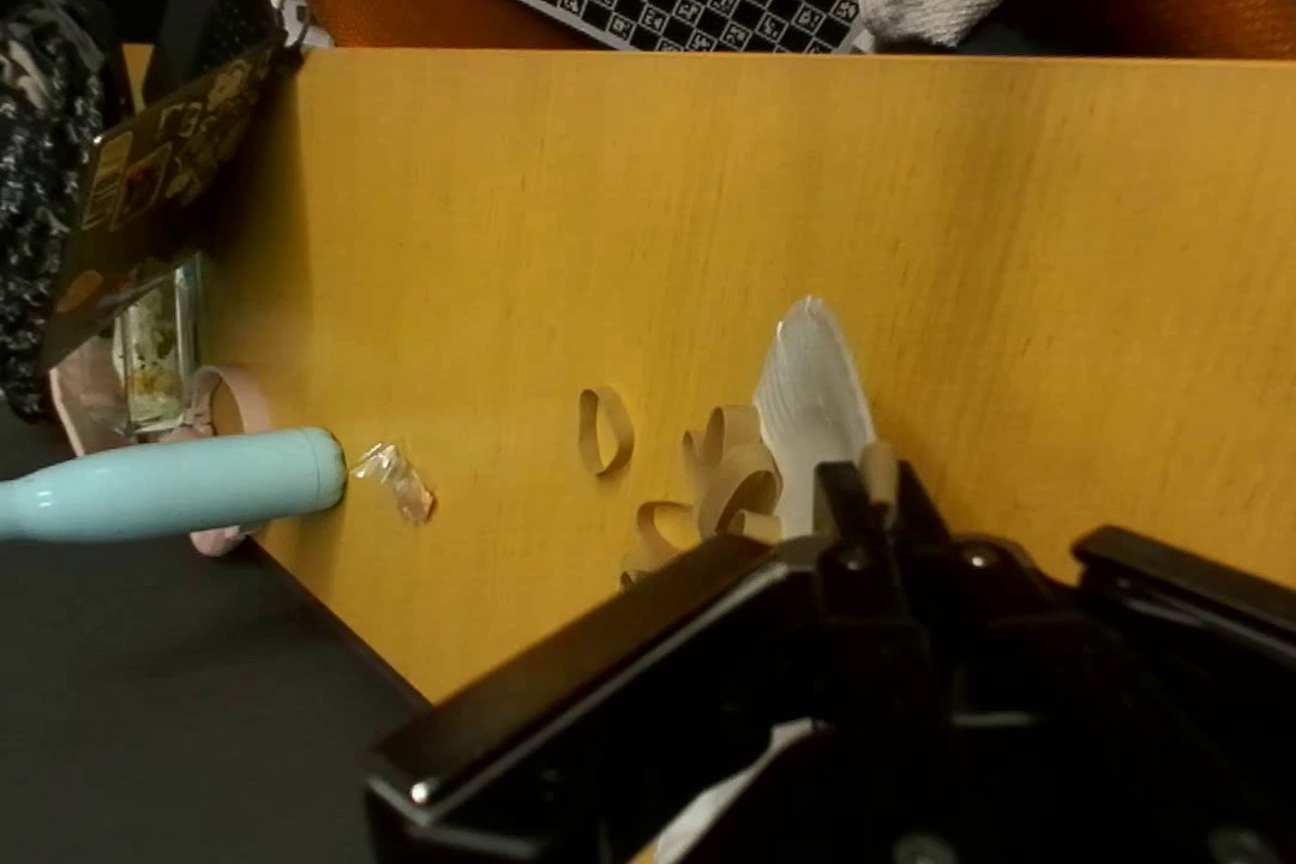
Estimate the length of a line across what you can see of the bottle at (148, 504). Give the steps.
True size ≈ 6.5 cm
Edge pixels: (142, 445), (152, 537)
Size in pixels = √((152 − 142)² + (537 − 445)²) = 93 px
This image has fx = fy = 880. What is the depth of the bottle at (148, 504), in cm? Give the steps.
Depth = focal length × true size / size in pixels = 880 × 6.5 / 93 = 61.5 cm
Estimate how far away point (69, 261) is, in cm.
61.9
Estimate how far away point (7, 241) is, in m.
0.933
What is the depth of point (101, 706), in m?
0.647
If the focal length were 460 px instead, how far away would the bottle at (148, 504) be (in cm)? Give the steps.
Depth = focal length × true size / size in pixels = 460 × 6.5 / 93 = 32.2 cm
